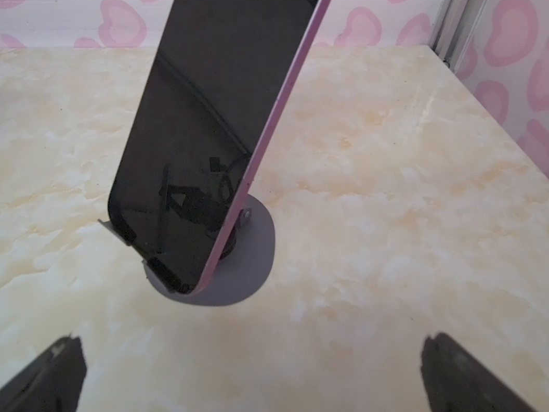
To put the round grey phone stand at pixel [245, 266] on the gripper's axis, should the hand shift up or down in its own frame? down
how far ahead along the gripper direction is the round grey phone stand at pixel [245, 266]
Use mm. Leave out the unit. 100
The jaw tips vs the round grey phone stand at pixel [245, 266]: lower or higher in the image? lower
